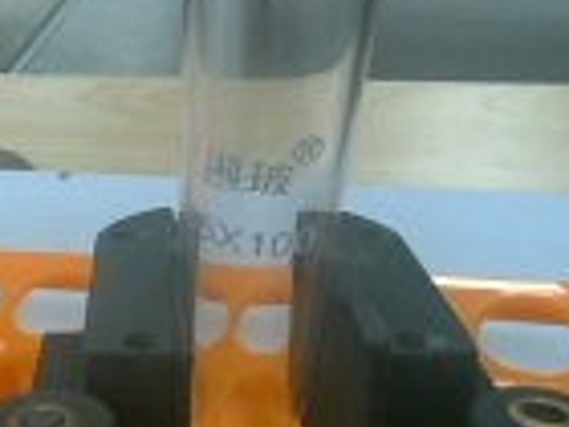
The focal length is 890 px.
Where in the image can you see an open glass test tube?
(274, 115)

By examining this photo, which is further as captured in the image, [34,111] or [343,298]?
[34,111]

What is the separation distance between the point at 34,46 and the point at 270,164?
188.1 cm

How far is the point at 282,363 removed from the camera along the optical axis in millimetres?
77

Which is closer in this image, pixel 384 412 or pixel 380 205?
pixel 384 412

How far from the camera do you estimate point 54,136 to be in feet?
1.167

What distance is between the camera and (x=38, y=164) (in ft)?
1.116

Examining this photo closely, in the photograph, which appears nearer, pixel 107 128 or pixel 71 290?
pixel 71 290

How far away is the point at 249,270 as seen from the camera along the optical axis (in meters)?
0.071

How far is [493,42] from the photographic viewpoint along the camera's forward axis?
1.827 meters

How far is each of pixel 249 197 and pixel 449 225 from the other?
20.6cm

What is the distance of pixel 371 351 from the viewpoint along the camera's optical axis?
0.220ft

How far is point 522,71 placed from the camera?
68.05 inches

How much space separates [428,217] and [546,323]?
0.335 feet

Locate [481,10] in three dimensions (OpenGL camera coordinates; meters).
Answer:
(0.400, 0.416, -1.938)

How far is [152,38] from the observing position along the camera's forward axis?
1866 mm

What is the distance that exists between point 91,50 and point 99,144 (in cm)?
154.0

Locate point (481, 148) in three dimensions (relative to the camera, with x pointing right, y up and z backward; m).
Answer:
(0.070, 0.023, -0.334)
